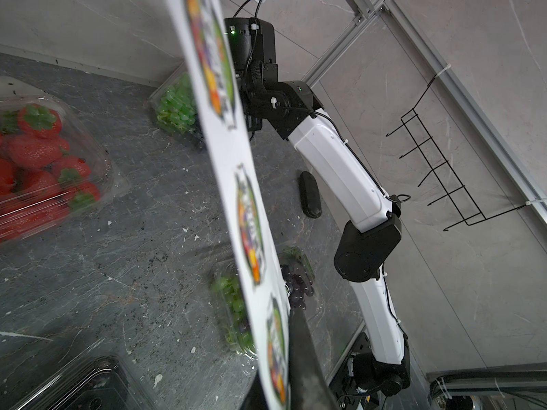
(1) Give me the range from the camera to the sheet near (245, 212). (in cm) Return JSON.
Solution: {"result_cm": 5.4}
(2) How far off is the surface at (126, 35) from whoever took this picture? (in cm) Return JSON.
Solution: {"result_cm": 45.3}
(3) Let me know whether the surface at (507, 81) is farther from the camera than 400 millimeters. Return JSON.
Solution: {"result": true}
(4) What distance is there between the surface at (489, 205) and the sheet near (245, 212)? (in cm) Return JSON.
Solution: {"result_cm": 77.4}
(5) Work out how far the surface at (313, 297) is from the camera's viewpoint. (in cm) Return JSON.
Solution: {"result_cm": 44.8}
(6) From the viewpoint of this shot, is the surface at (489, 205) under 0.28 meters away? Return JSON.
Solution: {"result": false}
